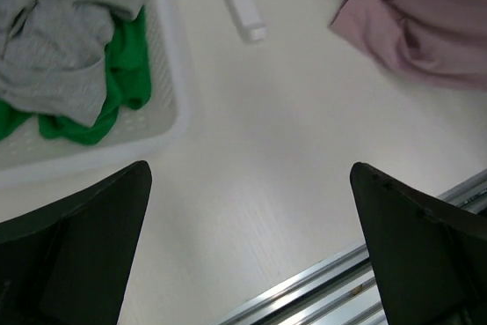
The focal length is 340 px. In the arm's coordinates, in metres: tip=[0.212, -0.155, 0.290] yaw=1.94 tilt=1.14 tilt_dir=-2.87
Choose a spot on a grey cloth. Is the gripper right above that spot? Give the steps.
Grey cloth: at (44, 3)
Going straight down, the gripper lands at: (203, 203)
Error right in the picture: about -0.157 m
Error up in the picture: about 0.158 m
Picture right, in the arm's axes = (cos(yaw), sin(yaw)) = (cos(1.94), sin(1.94)) = (-0.361, 0.933)
Picture up, in the arm's axes = (-sin(yaw), cos(yaw)) = (-0.933, -0.361)
Move = error right * picture right + error up * picture up = -0.157 * (-0.361, 0.933) + 0.158 * (-0.933, -0.361) = (-0.091, -0.204) m
Target = tip + move = (0.212, -0.155) + (-0.091, -0.204) = (0.121, -0.359) m
Length of the move = sqrt((-0.091)^2 + (-0.204)^2) = 0.223 m
Lined up (within 0.02 m)? 0.223 >= 0.02, so no
